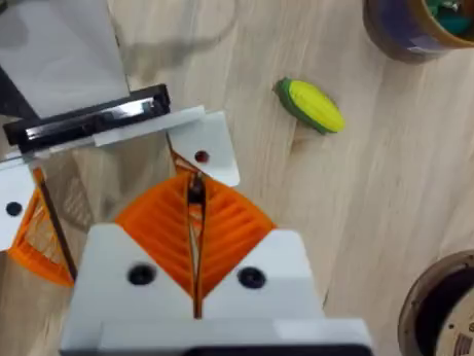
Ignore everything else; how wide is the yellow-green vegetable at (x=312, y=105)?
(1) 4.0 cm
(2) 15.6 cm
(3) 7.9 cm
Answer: 1
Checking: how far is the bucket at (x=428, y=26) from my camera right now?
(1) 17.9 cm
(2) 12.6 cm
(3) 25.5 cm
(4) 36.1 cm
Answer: 4
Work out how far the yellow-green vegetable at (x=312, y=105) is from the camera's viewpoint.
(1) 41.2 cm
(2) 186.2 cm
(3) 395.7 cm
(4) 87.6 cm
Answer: 1
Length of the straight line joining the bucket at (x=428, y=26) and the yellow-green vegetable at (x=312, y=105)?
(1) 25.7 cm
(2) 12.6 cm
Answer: 2
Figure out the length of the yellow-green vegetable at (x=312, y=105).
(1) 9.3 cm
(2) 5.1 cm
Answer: 1
